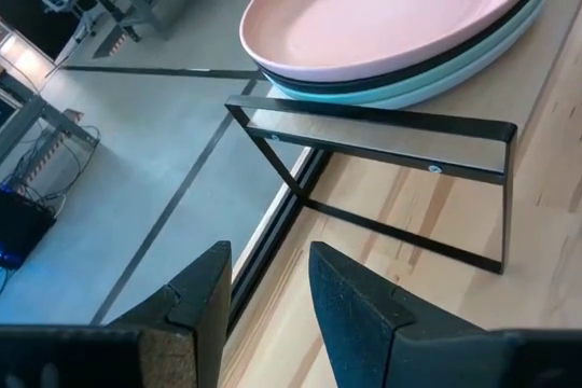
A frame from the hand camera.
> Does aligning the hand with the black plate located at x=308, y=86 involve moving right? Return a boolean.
True
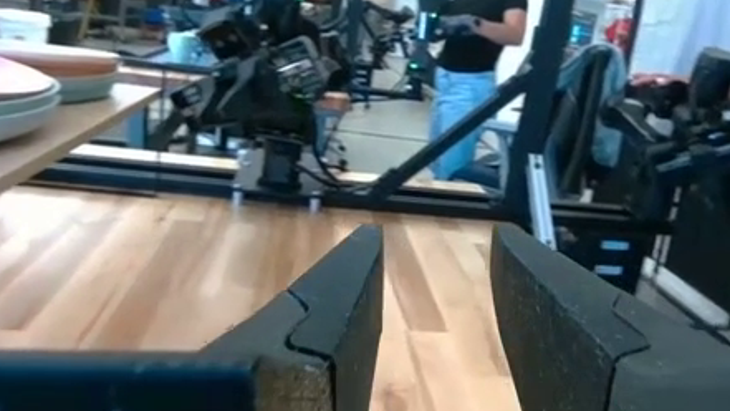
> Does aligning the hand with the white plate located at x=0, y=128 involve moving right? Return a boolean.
False
